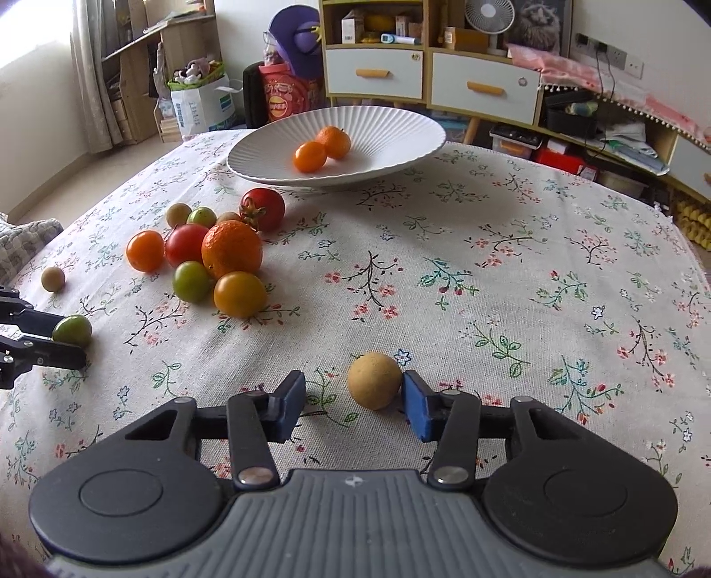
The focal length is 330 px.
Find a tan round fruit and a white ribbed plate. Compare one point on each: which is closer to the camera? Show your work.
Tan round fruit: at (373, 382), depth ≈ 14.3 cm
White ribbed plate: at (389, 139), depth ≈ 32.1 cm
Comparison: 14.3 < 32.1
Closer: tan round fruit
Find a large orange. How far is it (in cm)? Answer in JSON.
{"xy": [230, 245], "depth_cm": 19.2}
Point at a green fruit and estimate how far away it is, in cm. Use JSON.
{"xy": [191, 279], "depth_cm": 19.5}
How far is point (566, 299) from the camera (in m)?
0.19
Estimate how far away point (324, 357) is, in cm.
17.5
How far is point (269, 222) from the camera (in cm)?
24.7
